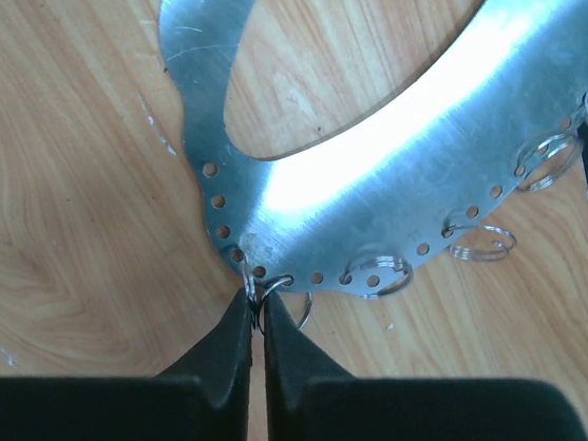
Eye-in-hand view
shallower of the spot at [563, 123] and the spot at [370, 3] - the spot at [370, 3]
camera depth of the spot at [122, 218] - 0.13 m
viewer distance to the spot at [51, 349] - 0.14 m
the spot at [51, 349] / the spot at [563, 123] distance - 0.18 m
dist the spot at [324, 111] to the spot at [339, 41] - 0.02 m
the spot at [64, 191] depth (from camera) - 0.12 m
the spot at [339, 41] depth (from camera) - 0.13 m
the spot at [324, 111] range from camera - 0.13 m
